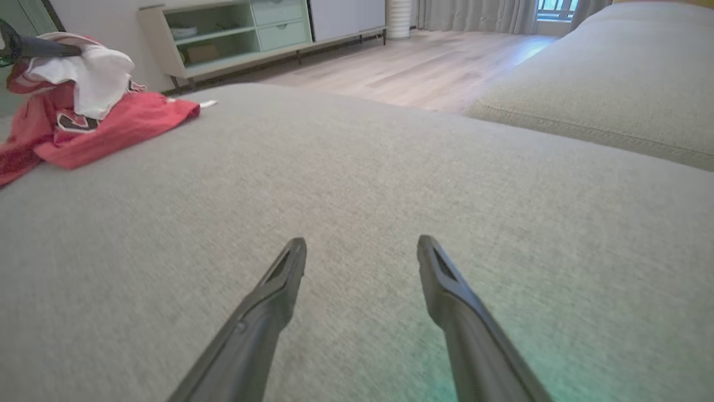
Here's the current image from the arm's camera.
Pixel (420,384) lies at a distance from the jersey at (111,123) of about 36 cm.
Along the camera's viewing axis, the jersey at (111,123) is 27 cm out.
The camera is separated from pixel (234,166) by 22 cm.
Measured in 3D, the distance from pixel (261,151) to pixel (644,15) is 171 cm.
